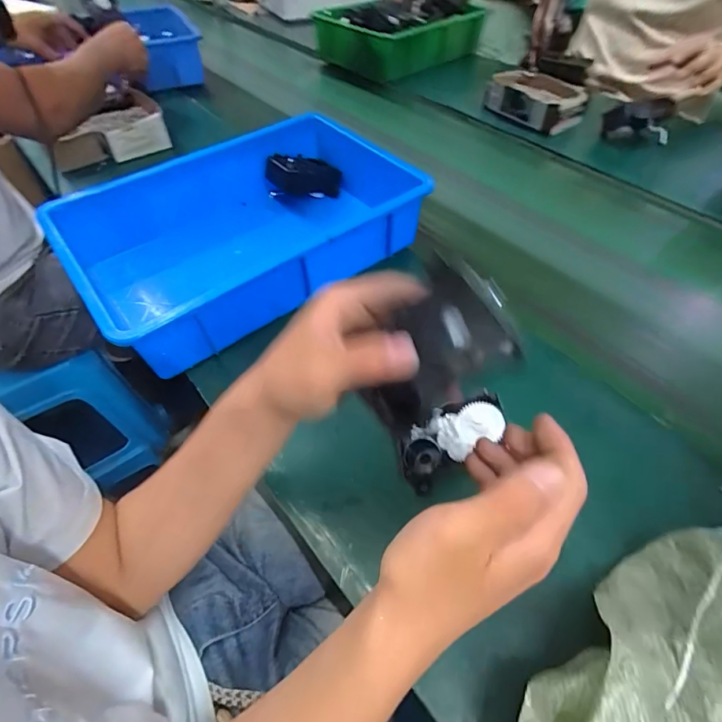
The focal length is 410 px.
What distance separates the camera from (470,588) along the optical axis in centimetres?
19.7

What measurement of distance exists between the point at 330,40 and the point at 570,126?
0.661 meters

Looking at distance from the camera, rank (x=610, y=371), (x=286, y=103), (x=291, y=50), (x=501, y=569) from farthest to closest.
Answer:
(x=291, y=50) → (x=286, y=103) → (x=610, y=371) → (x=501, y=569)

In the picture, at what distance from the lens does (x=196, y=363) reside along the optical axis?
0.461 m

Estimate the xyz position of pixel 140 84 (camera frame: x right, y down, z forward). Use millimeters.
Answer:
(-444, -556, 825)

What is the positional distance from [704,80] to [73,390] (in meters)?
1.379

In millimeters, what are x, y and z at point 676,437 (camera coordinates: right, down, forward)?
(312, 76, 400)

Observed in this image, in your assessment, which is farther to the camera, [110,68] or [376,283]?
[110,68]

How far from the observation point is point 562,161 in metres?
0.740

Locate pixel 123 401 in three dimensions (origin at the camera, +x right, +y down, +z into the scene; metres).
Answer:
(-0.561, 0.096, 0.963)

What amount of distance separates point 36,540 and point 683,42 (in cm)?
139.0

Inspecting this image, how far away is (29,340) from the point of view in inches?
28.20

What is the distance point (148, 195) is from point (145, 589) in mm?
477

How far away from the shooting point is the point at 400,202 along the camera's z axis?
0.489 metres

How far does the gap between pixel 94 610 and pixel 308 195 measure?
0.572 meters

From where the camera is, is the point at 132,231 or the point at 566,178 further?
the point at 566,178

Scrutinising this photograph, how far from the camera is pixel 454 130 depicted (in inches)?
33.74

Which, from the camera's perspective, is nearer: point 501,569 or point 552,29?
point 501,569

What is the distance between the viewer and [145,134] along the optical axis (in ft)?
2.487

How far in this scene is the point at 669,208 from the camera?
0.635 meters

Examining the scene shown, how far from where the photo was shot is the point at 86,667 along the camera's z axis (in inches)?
10.66

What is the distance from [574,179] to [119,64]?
35.30 inches

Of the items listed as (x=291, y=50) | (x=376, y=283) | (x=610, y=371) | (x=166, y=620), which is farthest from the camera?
(x=291, y=50)
